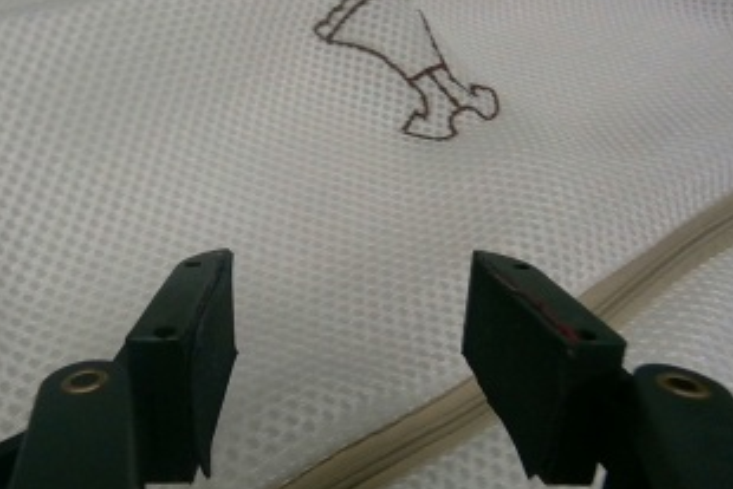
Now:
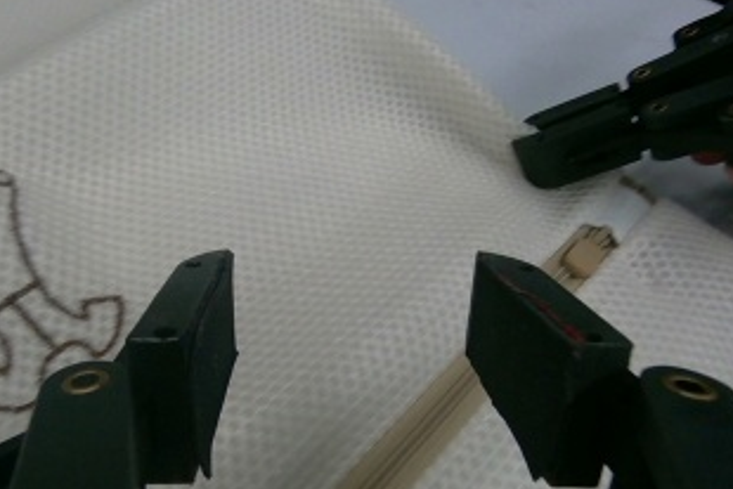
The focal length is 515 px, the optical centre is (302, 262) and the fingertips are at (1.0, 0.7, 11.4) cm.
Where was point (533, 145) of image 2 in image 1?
out of view
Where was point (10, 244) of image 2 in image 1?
[423, 37]
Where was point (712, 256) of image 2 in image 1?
out of view
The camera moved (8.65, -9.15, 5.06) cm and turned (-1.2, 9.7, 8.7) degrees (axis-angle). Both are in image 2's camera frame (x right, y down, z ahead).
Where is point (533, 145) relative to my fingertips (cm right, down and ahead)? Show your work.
In image 1: out of view, so can't triangulate
Estimated depth ≈ 19.1 cm
Right of the camera = (x − centre x) × depth ÷ focal length = (533 − 302) × 19.1 ÷ 515 = 8.6 cm
Down from the camera = (y − centre y) × depth ÷ focal length = (145 − 262) × 19.1 ÷ 515 = -4.3 cm
Offset = (right, down, depth) − fingertips = (8.6, -4.3, 19.1) − (1.0, 0.7, 11.4) = (7.6, -5.0, 7.7) cm
If I closed now, would that point be between the fingertips? no
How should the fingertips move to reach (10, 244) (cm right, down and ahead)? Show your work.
In image 1: (423, 37)
Lens distortion: small
Corrected for the turn = (423, 37) rotated by (1.2, -9.7, -8.7) degrees = (299, 20)
Parallax in x = 299 − 10 = 289 px
Pixels from centre = 299 − 302 = -3 px
Depth = (focal length × move right − pixels from centre × move ahead) ÷ parallax = (515 × 8.65 − (-3) × 5.06) ÷ 289 = (4454.75 − (-15.18)) ÷ 289 = 4469.93 ÷ 289 = 15.5 cm
Right of the camera = (x − centre x) × depth ÷ focal length = (10 − 302) × 15.5 ÷ 515 = -8.8 cm
Down from the camera = (y − centre y) × depth ÷ focal length = (244 − 262) × 15.5 ÷ 515 = -0.5 cm
Offset = (right, down, depth) − fingertips = (-8.8, -0.5, 15.5) − (1.0, 0.7, 11.4) = (-9.8, -1.2, 4.1) cm
If I closed now, would that point be between the fingertips? no
